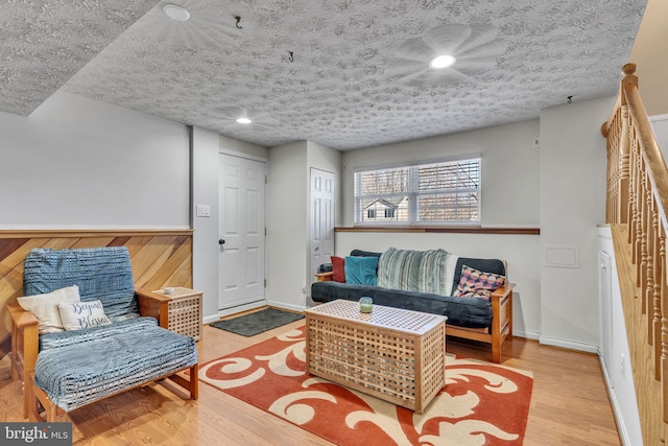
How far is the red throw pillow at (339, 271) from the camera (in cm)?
413.3
